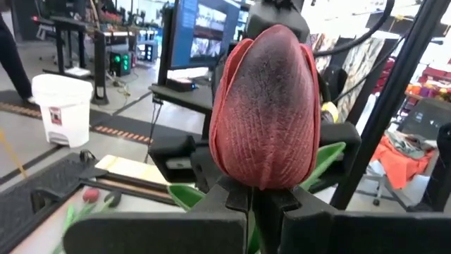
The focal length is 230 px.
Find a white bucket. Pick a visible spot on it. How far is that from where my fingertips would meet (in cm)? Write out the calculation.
Where the fingertips would meet: at (248, 169), depth ≈ 11.0 cm
White bucket: at (61, 92), depth ≈ 194.8 cm
Ahead = object depth - fingertip depth = 194.8 - 11.0 = 183.8 cm
Right of the fingertips ≈ -143.9 cm
Down from the fingertips ≈ -33.3 cm
Distance = √(ahead² + right² + down²) = √(183.8² + (-143.9)² + (-33.3)²) = 235.8 cm
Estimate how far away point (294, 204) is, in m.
0.063
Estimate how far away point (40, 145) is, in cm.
217.1
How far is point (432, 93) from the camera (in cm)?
331.6
